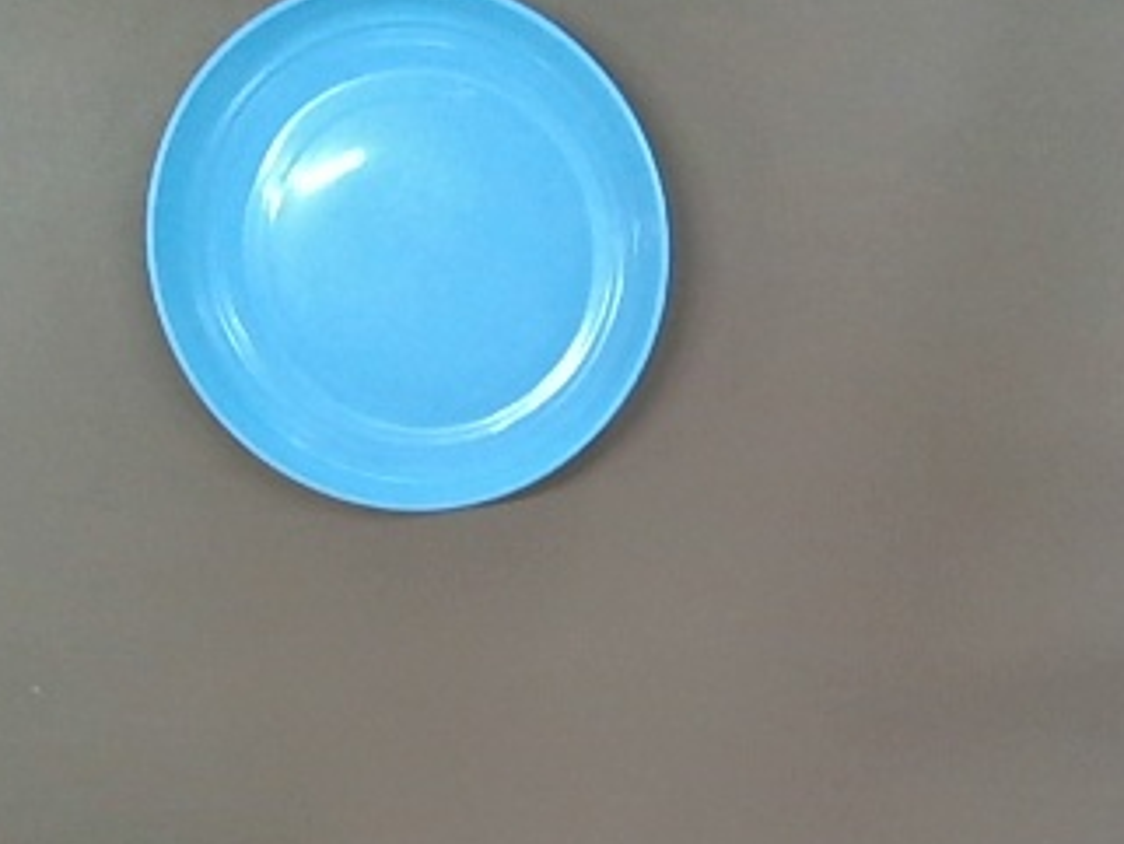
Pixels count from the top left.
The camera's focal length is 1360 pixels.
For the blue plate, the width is 0.201 m.
